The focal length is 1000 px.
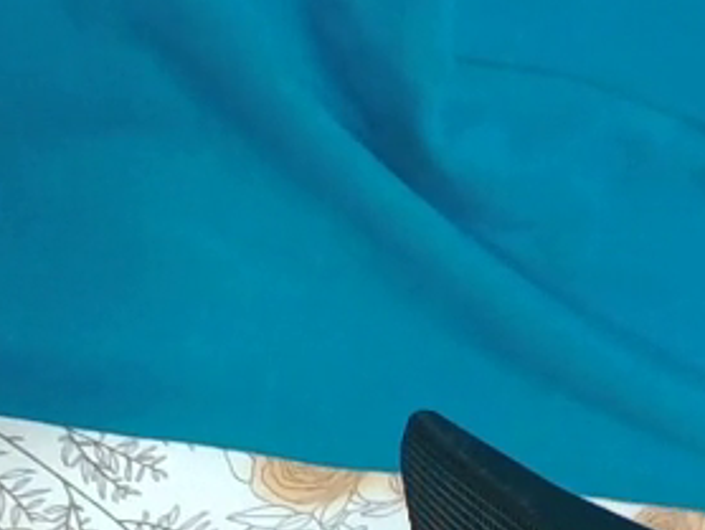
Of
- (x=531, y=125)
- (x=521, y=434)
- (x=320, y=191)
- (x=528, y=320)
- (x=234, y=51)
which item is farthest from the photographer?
(x=521, y=434)

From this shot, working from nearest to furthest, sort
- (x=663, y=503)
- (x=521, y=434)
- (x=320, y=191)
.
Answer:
1. (x=320, y=191)
2. (x=521, y=434)
3. (x=663, y=503)

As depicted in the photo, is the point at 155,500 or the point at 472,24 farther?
the point at 155,500

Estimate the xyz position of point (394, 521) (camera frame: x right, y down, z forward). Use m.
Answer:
(0.011, 0.072, 0.282)

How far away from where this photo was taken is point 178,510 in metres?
0.244

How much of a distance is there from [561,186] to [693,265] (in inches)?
2.24

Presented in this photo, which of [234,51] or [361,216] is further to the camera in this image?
[361,216]

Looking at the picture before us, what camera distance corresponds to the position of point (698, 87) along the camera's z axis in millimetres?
256

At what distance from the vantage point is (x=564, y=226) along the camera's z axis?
0.256 m

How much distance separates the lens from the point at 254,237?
0.706ft

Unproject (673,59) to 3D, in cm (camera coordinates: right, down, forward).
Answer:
(7.3, -4.7, 24.9)

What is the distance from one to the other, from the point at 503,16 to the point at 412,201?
0.141 ft

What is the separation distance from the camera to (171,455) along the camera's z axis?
0.235m

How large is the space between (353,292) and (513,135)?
50mm

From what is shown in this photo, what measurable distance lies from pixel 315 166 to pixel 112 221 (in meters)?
0.044

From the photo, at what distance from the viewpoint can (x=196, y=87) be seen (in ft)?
0.633

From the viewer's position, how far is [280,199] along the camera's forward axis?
214 millimetres

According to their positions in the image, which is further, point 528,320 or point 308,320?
point 528,320

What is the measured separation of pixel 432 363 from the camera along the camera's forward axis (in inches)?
10.13

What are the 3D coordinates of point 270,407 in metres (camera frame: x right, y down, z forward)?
(-0.020, 0.034, 0.239)

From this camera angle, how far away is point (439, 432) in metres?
0.132

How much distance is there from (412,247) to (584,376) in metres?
0.075

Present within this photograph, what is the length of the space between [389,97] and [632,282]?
10.1 cm
